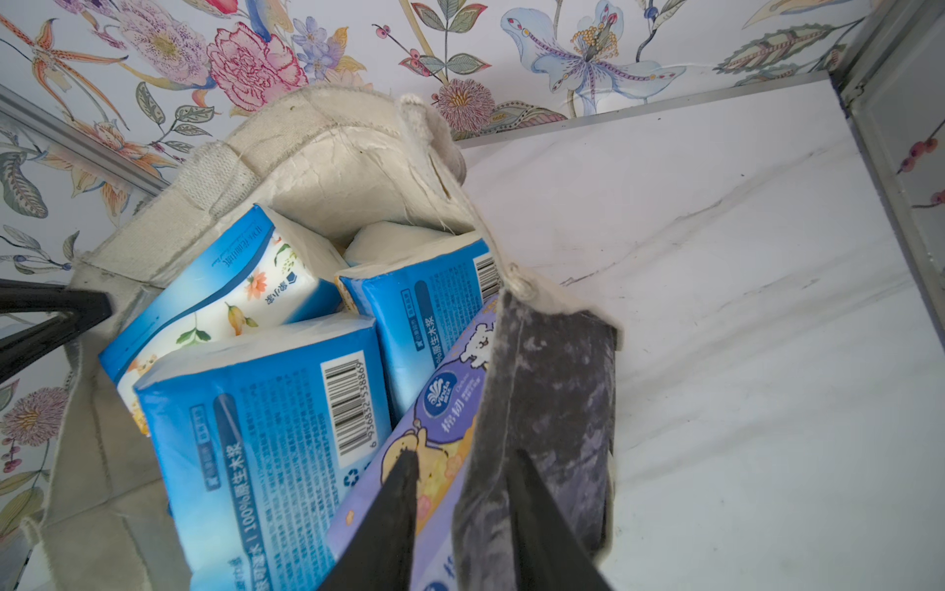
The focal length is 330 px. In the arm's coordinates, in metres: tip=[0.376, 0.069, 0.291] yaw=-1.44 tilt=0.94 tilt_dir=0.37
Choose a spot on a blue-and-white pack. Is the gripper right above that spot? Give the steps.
Blue-and-white pack: pixel (267, 407)
Spot straight below the gripper: (547, 455)
Gap right in the image ~ -0.086 m
Gap up in the image ~ 0.019 m
Image right, in the arm's axes = (cos(yaw), sin(yaw)) = (cos(-1.44), sin(-1.44)) = (0.130, -0.991)
Image up, in the arm's axes = (-sin(yaw), cos(yaw)) = (0.991, 0.130)
Move = gap right * image right + gap up * image up = -0.086 * (0.130, -0.991) + 0.019 * (0.991, 0.130) = (0.008, 0.088) m
Target = tip + move = (0.376, 0.069) + (0.008, 0.088) = (0.384, 0.157) m
Distance to move = sqrt(0.008**2 + 0.088**2) = 0.088 m
Lined up (within 0.02 m)? 0.088 >= 0.02, so no
